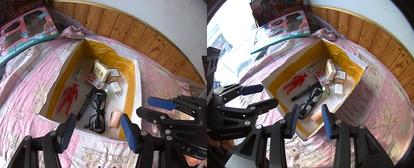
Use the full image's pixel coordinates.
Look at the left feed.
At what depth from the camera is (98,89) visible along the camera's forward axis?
0.336m

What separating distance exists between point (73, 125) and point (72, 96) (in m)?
0.208

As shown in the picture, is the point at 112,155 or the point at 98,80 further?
the point at 98,80

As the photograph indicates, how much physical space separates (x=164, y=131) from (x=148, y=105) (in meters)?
0.344

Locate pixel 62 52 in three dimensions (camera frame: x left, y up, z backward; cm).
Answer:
(19.8, 15.9, -40.8)

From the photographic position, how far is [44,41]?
0.361 metres

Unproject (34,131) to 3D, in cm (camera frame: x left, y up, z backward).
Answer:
(21.4, -14.4, -19.9)

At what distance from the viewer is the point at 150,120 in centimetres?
11.5

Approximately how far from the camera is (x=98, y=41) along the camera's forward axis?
1.061 ft

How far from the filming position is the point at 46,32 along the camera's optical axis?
349mm

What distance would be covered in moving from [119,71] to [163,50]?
0.408 meters

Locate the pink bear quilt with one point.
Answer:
(23,82)

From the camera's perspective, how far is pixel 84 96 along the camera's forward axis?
0.319 m

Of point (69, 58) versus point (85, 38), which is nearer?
point (69, 58)

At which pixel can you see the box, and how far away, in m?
(138,85), 0.272 m

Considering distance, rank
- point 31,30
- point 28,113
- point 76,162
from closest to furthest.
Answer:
point 76,162 < point 28,113 < point 31,30

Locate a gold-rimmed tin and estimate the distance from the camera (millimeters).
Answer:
[114, 75], 350 millimeters

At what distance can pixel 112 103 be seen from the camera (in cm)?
34.0

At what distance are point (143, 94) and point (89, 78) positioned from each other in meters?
0.264

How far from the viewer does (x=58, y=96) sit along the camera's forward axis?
25.1 cm
